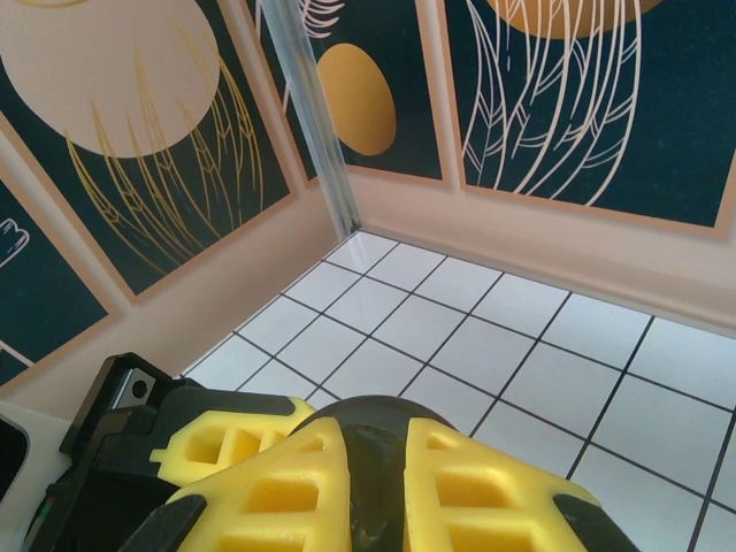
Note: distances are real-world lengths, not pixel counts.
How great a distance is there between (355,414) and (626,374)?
495mm

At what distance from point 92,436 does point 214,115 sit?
0.61 m

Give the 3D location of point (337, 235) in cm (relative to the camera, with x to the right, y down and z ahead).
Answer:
(-6.1, -9.2, 91.6)

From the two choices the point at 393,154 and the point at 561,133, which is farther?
the point at 393,154

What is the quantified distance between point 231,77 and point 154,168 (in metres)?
0.18

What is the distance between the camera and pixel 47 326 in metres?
0.58

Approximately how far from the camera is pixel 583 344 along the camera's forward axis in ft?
1.77

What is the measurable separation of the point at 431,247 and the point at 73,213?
52.1cm

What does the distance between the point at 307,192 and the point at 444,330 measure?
1.264ft

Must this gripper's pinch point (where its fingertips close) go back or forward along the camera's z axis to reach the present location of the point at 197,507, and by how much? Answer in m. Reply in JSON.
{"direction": "back", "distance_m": 0.032}

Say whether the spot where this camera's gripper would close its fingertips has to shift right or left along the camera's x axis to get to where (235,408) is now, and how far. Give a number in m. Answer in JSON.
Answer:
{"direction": "left", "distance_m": 0.043}

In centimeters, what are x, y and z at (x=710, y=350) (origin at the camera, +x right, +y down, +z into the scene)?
(37.6, 7.6, 49.4)

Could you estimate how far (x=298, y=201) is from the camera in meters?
0.83

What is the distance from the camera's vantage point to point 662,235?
0.52m

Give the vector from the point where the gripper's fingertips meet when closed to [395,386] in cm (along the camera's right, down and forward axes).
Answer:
(3.2, 9.6, 46.7)

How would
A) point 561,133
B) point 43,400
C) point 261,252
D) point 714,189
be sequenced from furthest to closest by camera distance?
point 261,252, point 43,400, point 561,133, point 714,189

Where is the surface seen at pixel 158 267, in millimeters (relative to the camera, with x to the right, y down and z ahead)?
(-311, -20, 671)

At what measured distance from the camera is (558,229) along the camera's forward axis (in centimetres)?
61.1

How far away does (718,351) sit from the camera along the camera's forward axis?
49.1 centimetres

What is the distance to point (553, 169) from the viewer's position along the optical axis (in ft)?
1.85

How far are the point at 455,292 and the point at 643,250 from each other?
0.24 m

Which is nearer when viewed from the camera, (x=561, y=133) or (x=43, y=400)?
(x=561, y=133)

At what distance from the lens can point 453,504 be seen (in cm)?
7.1

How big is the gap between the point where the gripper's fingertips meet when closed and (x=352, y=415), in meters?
0.009

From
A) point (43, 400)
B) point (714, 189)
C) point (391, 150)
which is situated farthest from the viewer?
point (391, 150)

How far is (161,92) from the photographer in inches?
24.05

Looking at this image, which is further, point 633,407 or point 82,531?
point 633,407
